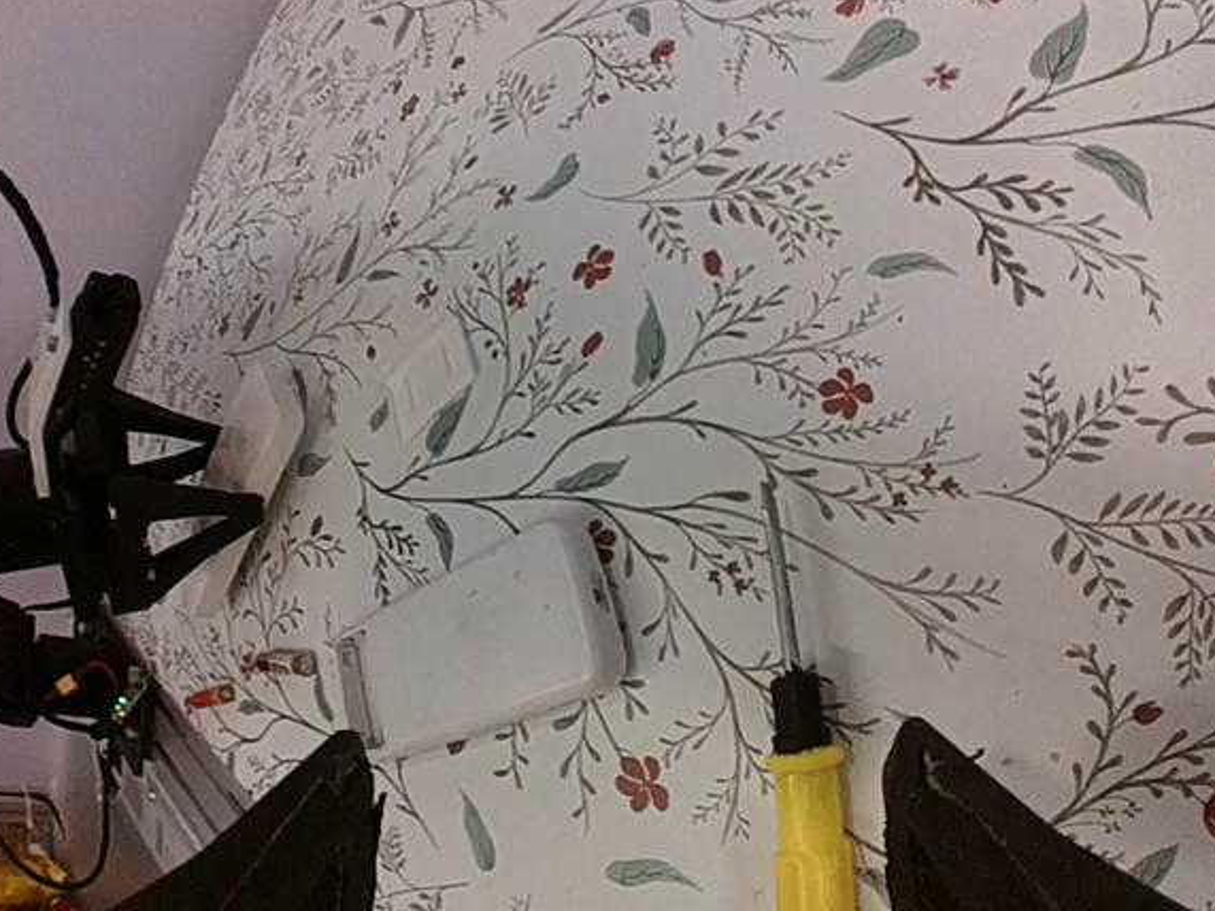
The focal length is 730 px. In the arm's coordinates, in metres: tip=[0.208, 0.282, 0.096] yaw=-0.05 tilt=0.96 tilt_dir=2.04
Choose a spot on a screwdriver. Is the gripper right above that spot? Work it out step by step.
Screwdriver: pixel (816, 863)
Spot straight below the gripper: (825, 713)
Offset right in the picture ≈ -0.002 m
Offset up in the picture ≈ -0.036 m
Picture right, in the arm's axes = (cos(yaw), sin(yaw)) = (cos(-0.05), sin(-0.05)) = (0.999, -0.050)
Picture up, in the arm's axes = (-sin(yaw), cos(yaw)) = (0.050, 0.999)
Move = offset right × picture right + offset up × picture up = -0.002 × (0.999, -0.050) + (-0.036) × (0.050, 0.999) = (-0.004, -0.036) m
New position = tip + move = (0.208, 0.282) + (-0.004, -0.036) = (0.204, 0.246) m
Distance to move = √((-0.004)² + (-0.036)²) = 0.036 m
Lined up (within 0.02 m)? 0.036 ≥ 0.02, so no
